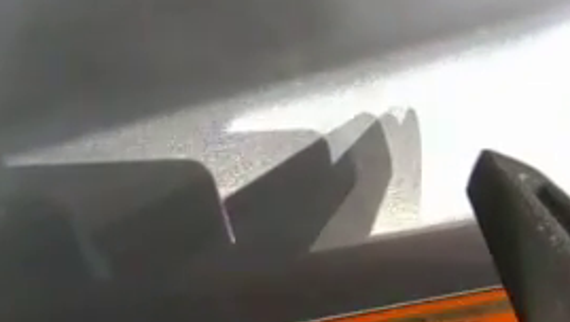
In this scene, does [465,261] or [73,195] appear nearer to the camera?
[73,195]

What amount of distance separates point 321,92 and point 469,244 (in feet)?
0.166

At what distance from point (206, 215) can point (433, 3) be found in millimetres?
72

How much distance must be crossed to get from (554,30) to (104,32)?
0.350 ft

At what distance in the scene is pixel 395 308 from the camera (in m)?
0.156

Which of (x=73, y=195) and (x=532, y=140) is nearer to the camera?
(x=73, y=195)

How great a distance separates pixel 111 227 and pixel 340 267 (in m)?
0.053

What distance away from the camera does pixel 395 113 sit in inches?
6.63

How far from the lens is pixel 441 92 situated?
0.565ft

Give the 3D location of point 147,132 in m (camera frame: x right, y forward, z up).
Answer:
(-0.030, 0.150, 0.006)

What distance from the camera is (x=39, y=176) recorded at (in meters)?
0.142

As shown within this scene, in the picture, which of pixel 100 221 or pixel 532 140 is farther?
pixel 532 140

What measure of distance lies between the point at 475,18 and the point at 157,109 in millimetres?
78

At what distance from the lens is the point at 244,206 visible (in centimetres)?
15.7

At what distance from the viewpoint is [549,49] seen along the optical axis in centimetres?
18.2

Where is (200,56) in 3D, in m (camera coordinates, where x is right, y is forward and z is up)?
(-0.019, 0.155, 0.023)

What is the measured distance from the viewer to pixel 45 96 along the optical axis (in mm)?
144

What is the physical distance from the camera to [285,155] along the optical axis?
6.30 inches

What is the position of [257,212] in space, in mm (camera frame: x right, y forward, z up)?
(-6, 158, -12)

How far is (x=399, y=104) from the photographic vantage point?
16.9cm

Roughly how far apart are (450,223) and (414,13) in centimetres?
4.9
